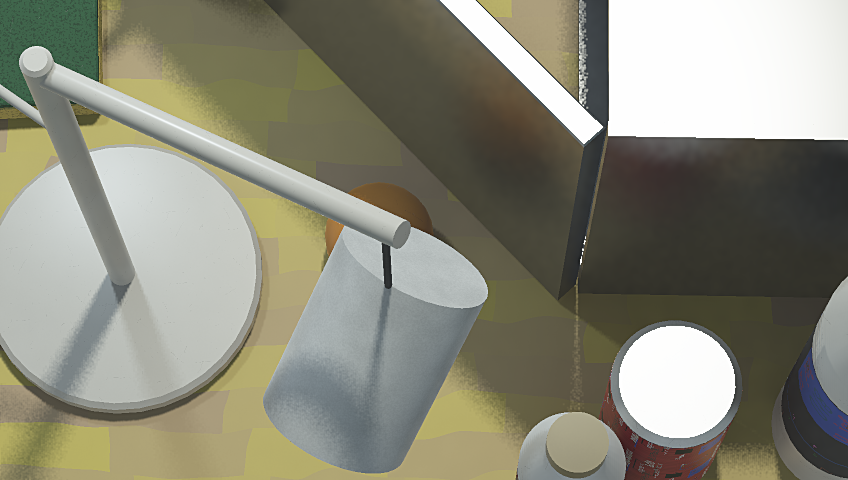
distance from the surface at (x=806, y=25) to the bottle at (x=571, y=450) (cm): 23.0
3D distance between the can at (x=672, y=400) and the mug at (x=373, y=350) (cm): 21.0
estimated depth of the can at (x=672, y=400) (cm): 121.2
the surface at (x=243, y=303) depth from viewpoint (cm): 134.1
